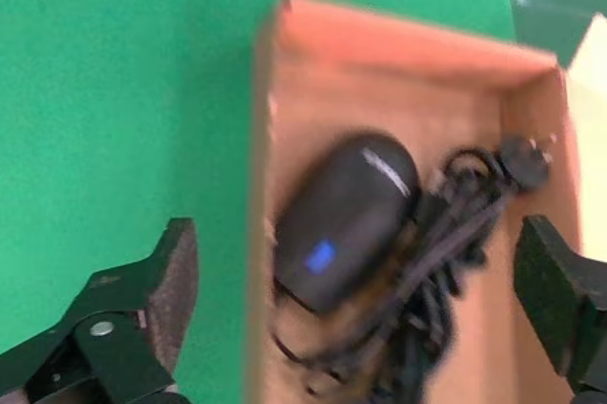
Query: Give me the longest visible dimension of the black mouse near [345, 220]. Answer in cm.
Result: 10.0 centimeters
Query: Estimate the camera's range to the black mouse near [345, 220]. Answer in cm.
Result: 30.3 centimeters
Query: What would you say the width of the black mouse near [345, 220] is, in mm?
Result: 60 millimeters
